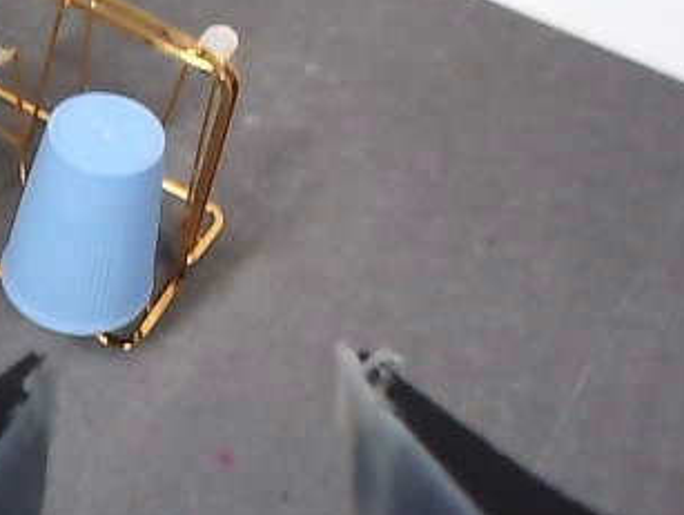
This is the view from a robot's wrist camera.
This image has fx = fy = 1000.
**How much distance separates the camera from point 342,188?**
The range from the camera to point 342,188 is 68.9 cm.

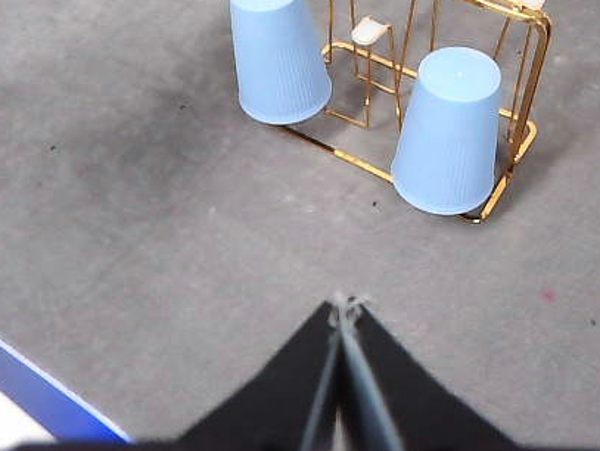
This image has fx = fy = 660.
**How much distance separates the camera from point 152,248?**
The range from the camera to point 152,248 is 55.5 cm.

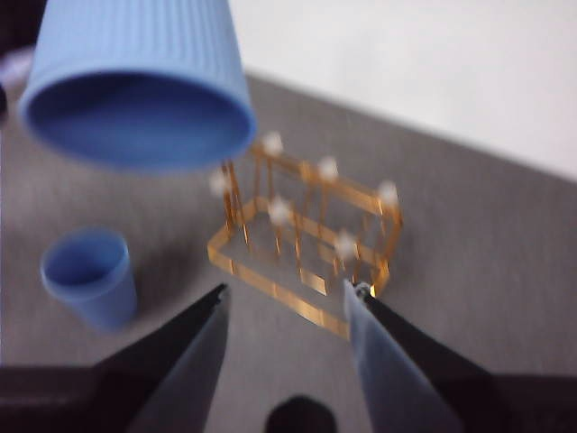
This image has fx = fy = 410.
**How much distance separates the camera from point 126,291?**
The range from the camera to point 126,291 is 44.3 cm.

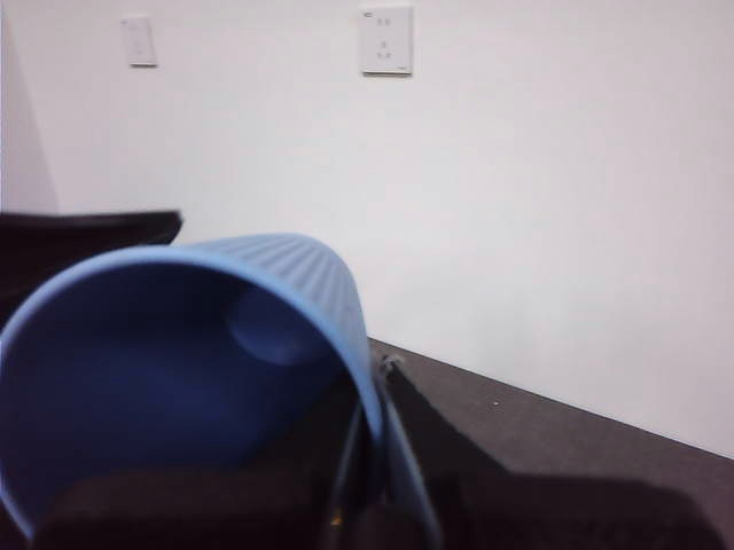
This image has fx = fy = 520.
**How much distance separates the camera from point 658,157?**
The range from the camera to point 658,157 is 60.2 cm.

